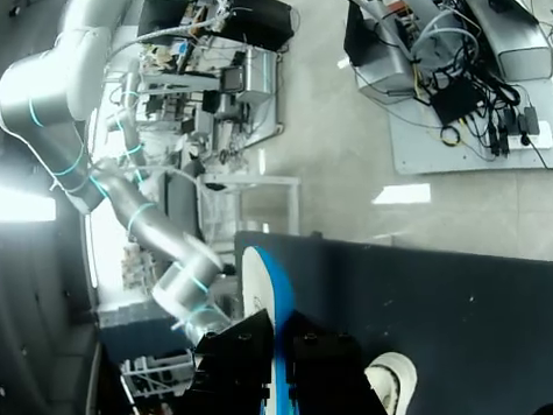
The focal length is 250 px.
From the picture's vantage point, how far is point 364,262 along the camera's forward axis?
0.348m

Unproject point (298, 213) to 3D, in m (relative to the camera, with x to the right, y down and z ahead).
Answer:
(0.152, 0.044, 1.683)

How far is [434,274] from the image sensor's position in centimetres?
24.9

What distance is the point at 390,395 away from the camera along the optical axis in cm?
22.7

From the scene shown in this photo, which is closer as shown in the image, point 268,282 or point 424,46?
point 268,282

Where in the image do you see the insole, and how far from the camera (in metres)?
(268, 289), 0.108 metres

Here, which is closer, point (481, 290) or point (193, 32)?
point (481, 290)

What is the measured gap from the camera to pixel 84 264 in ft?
12.577

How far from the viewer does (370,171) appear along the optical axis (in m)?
1.173

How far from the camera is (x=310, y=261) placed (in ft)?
1.504

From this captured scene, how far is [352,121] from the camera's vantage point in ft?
4.138

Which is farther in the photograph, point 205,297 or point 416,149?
point 416,149

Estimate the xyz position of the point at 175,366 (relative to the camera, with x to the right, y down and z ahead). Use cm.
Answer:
(-168.2, 257.5, 317.1)

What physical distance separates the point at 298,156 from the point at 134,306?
1865 millimetres

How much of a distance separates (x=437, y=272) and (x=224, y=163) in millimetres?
2806

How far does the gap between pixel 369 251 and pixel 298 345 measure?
293 millimetres

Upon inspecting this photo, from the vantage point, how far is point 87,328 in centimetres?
346.1

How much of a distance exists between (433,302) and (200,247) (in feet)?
1.444
